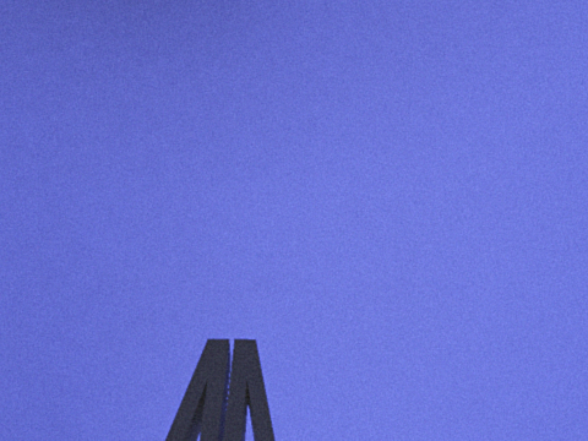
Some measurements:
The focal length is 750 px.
measured depth of the point at (83, 339):
269 mm
the point at (134, 77)/the point at (324, 295) closer to camera:
the point at (134, 77)
distance from camera to the point at (412, 219):
232 mm
farther object (the point at (254, 185) | the point at (528, 32)):
the point at (254, 185)
range to the point at (312, 96):
204 mm
Distance (the point at (528, 32), the point at (412, 219)):
67 mm
